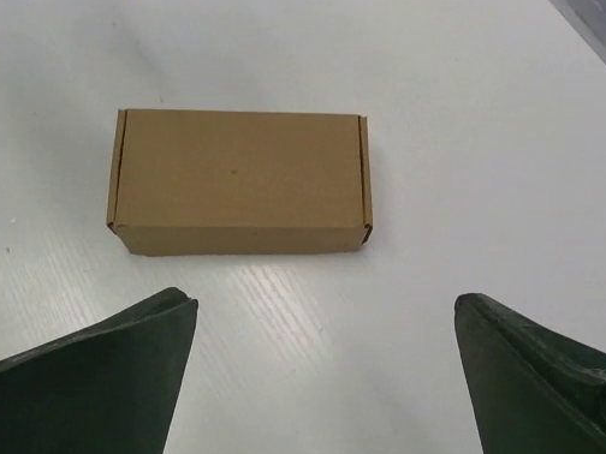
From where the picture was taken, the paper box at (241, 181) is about 13.3 in away.
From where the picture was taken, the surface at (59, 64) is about 16.6 in away.
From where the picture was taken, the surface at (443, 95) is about 17.0 in away.
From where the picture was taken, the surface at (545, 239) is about 15.4 in away.
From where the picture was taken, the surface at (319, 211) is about 13.2 in away.
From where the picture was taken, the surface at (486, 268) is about 14.9 in away.
